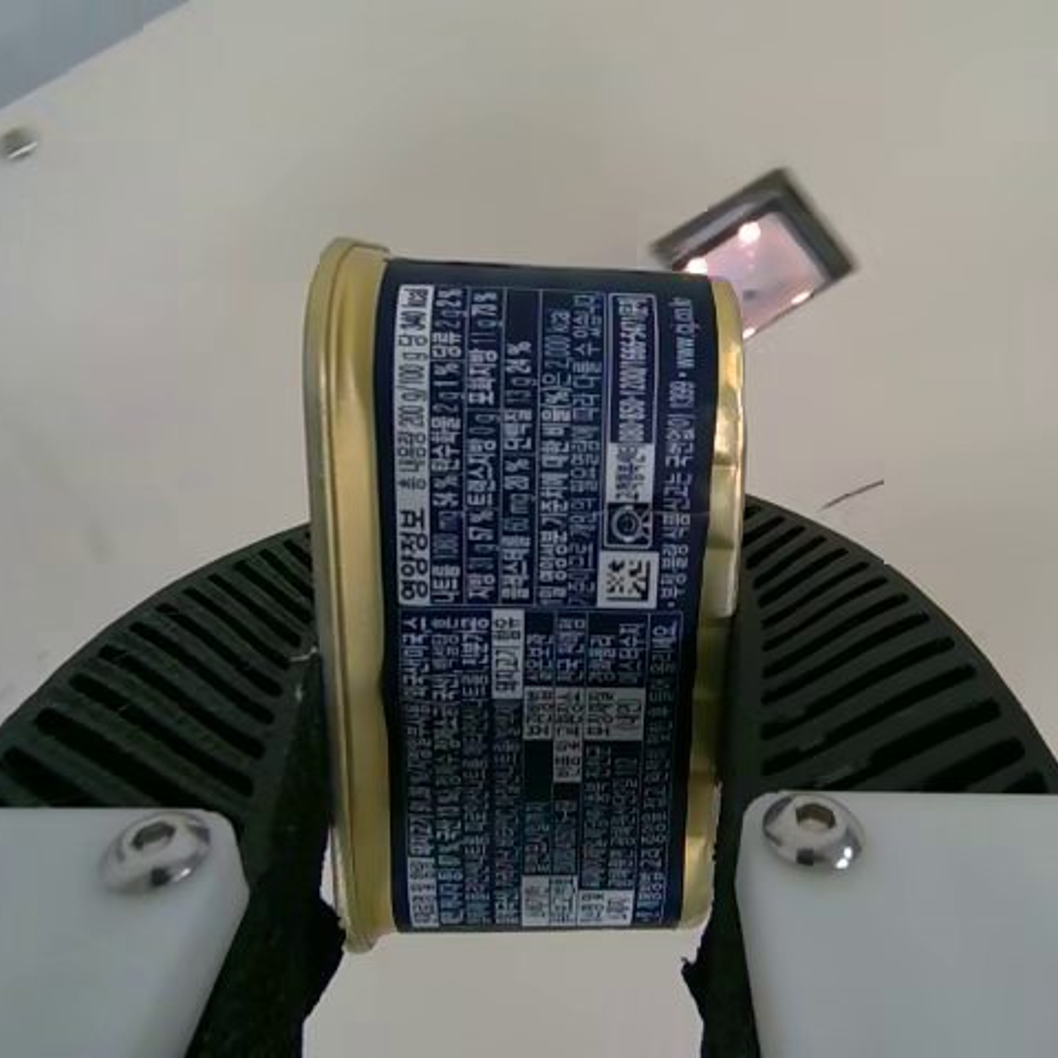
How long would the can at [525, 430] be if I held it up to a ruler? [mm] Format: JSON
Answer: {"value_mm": 81}
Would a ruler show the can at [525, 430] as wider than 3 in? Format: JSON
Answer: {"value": false}
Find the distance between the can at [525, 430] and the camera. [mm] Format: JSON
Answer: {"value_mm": 95}
